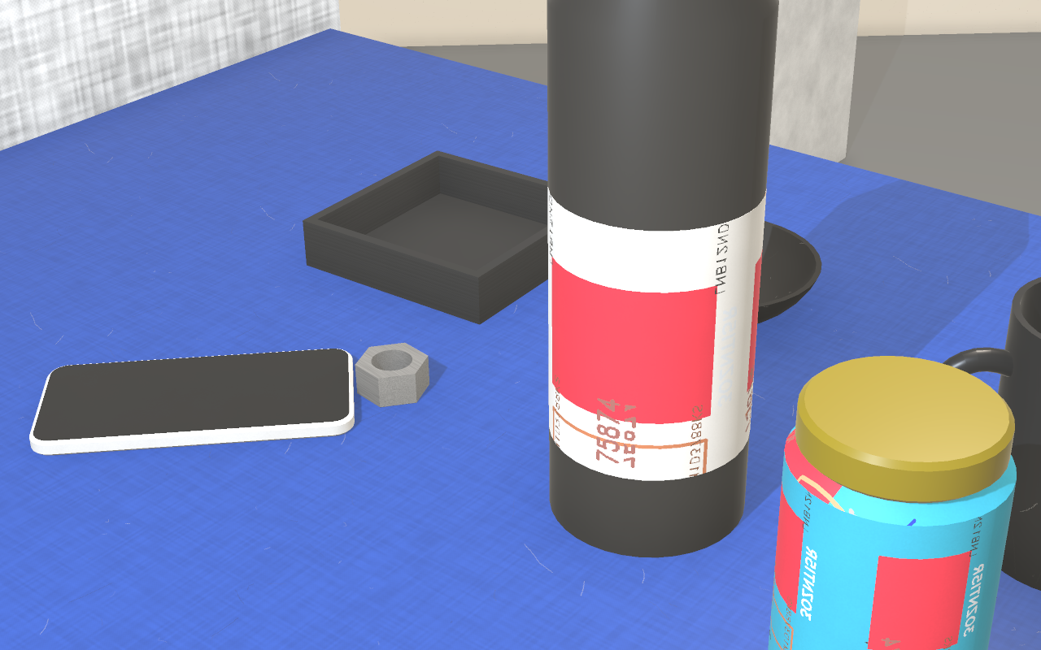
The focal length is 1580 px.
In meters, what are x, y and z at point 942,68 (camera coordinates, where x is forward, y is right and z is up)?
(3.409, 0.909, 0.553)

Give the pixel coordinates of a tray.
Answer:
(442, 226)

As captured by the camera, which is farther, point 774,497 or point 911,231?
point 911,231

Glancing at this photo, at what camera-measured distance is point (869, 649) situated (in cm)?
50.4

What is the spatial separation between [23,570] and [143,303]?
24.1 cm

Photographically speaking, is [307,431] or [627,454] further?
[307,431]

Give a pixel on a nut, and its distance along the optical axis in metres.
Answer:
(392,374), 0.780 metres

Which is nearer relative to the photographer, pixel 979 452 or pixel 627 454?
pixel 979 452

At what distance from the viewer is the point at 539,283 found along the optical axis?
89.8 centimetres

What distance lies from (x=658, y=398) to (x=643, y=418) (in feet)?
0.037

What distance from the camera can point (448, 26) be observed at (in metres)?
3.560

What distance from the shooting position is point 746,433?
67.9cm

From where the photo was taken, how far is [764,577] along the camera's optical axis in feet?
2.180

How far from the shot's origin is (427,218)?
971 mm

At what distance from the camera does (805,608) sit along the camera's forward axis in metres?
0.514

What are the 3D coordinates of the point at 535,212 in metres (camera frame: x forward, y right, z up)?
(0.962, 0.009, 0.069)

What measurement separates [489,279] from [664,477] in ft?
0.751

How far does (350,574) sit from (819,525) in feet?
0.803

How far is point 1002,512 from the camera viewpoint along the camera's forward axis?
19.33 inches
